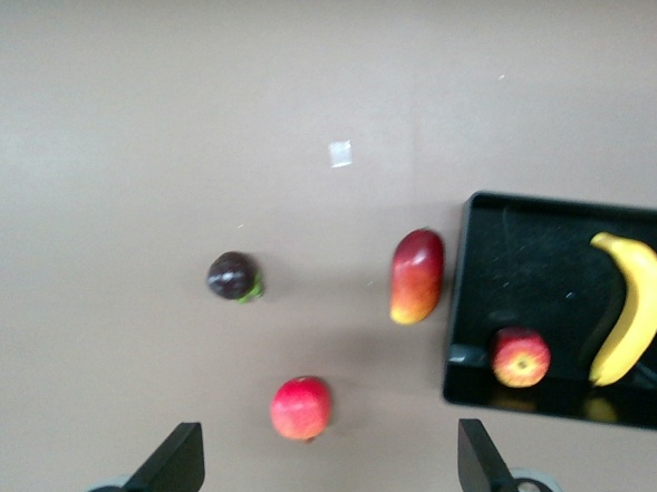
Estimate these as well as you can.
Q1. The apple at <519, 350>, left of the hand or right of it? Tell me briefly.
A1. Easy: right.

Q2. Looking down the gripper's axis, how far ahead of the tips is the apple at <519, 350>? Answer in a sentence.
A2. I'd say 35.1 cm.

